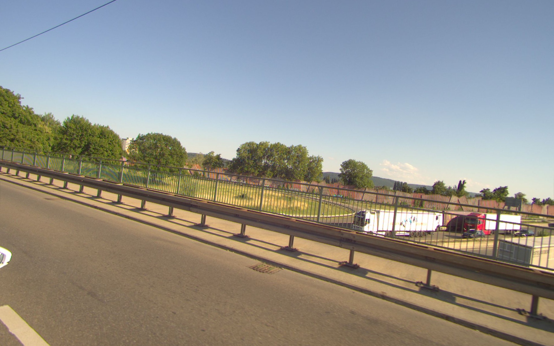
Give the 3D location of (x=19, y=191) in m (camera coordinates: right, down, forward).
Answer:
(-9.47, 0.37, 10.40)

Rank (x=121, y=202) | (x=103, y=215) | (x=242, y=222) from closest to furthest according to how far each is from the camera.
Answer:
(x=242, y=222)
(x=103, y=215)
(x=121, y=202)

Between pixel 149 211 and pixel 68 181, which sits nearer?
pixel 149 211

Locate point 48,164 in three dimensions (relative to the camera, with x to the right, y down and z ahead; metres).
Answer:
(-16.45, -1.14, 20.38)

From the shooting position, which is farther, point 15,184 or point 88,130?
point 88,130

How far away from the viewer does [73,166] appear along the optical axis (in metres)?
18.4

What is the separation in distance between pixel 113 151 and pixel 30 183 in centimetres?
7366

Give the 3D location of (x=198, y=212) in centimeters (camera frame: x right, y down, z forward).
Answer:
(-199, 76, 711)

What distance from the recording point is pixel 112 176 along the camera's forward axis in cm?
1587

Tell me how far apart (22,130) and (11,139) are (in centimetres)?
254

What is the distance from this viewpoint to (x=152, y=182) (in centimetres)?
1396

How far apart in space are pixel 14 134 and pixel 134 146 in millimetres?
39316

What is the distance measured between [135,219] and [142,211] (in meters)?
1.29

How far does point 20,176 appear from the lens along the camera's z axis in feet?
47.4

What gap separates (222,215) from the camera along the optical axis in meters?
6.80

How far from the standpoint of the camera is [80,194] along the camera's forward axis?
10.8 m

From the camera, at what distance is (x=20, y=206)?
7662 mm

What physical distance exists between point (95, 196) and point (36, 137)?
46692 mm

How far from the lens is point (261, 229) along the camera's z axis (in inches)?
241

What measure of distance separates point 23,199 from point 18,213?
289 cm

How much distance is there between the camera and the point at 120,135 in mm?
79733

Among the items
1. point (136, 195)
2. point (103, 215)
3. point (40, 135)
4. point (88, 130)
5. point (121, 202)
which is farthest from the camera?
point (88, 130)

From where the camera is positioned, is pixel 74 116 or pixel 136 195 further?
pixel 74 116
